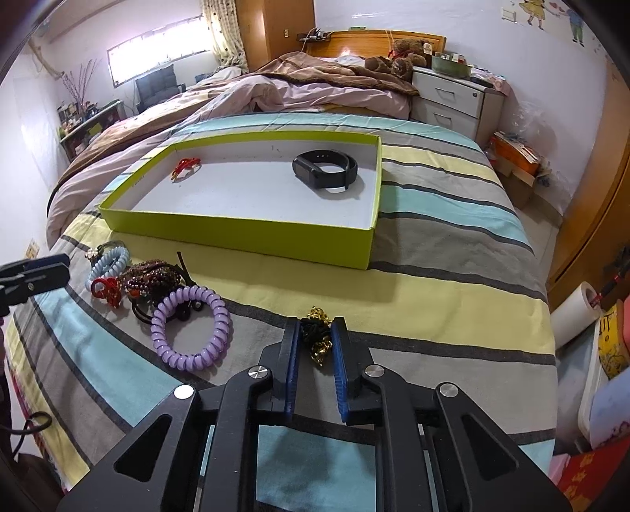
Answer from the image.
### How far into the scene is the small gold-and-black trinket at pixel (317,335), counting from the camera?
Looks like 11.9 cm.

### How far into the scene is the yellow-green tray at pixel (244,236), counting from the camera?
Looks like 15.3 cm.

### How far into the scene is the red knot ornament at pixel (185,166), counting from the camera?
Looks like 25.1 cm.

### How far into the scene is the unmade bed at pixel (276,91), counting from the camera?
Looks like 73.1 cm.

